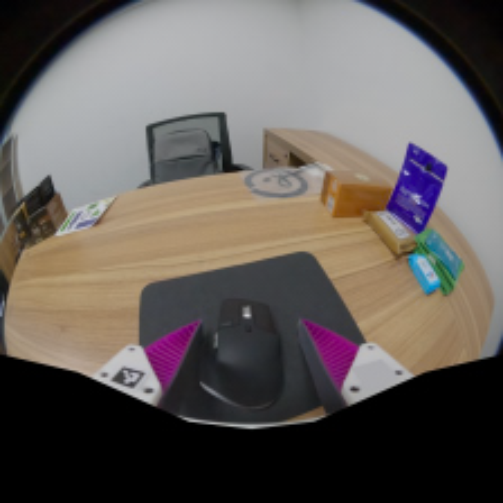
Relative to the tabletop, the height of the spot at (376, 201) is 3.8 cm.
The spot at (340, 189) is 6.4 cm above the tabletop.
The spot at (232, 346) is 4.1 cm above the tabletop.
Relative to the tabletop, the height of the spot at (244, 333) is 4.0 cm.
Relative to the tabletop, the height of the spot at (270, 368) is 2.8 cm.
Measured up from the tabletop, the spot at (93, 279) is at 0.0 cm.
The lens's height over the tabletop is 20.9 cm.
